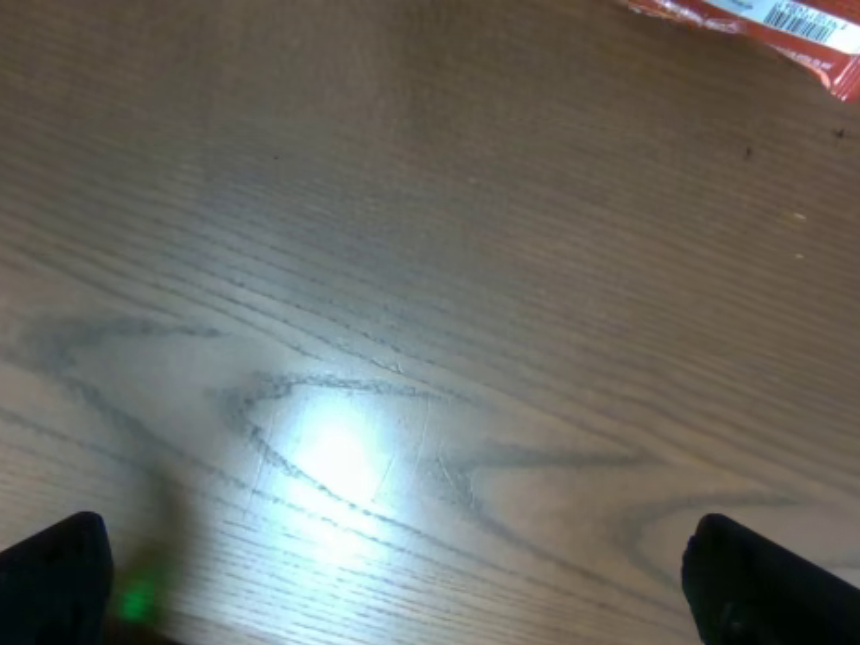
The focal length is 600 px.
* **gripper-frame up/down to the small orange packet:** up 0.075 meters
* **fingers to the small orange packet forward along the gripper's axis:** 0.172 meters
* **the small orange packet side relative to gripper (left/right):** right
